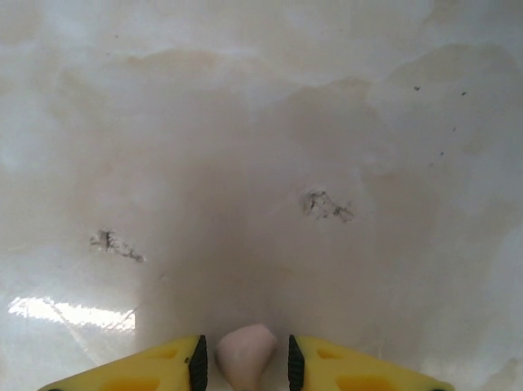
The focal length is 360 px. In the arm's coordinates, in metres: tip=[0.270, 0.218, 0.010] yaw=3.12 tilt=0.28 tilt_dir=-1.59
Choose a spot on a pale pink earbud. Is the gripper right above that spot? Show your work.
Pale pink earbud: pixel (248, 367)
Spot straight below the gripper: (249, 353)
Gap right in the image ≈ 0.000 m
Gap up in the image ≈ -0.003 m
Image right, in the arm's axes = (cos(yaw), sin(yaw)) = (cos(3.12), sin(3.12)) = (-1.000, 0.022)
Image up, in the arm's axes = (-sin(yaw), cos(yaw)) = (-0.022, -1.000)
Move = gap right · image right + gap up · image up = 0.000 · (-1.000, 0.022) + (-0.003) · (-0.022, -1.000) = (0.000, 0.003) m
Target = tip + move = (0.270, 0.218) + (0.000, 0.003) = (0.270, 0.221) m
Distance to move = √(0.000² + 0.003²) = 0.003 m
Lined up (within 0.02 m)? 0.003 < 0.02, so yes
